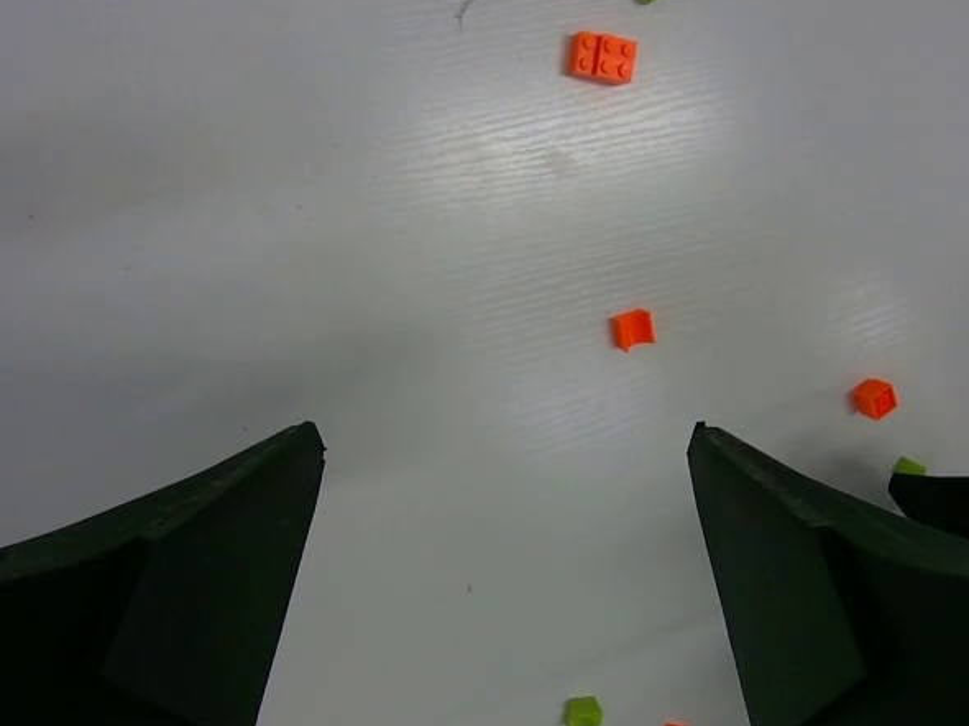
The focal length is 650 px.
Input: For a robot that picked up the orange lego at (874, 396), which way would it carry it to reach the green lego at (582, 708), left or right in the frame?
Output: left
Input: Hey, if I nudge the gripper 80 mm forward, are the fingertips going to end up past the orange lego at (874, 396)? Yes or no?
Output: no
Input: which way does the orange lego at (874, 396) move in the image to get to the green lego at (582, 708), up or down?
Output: down
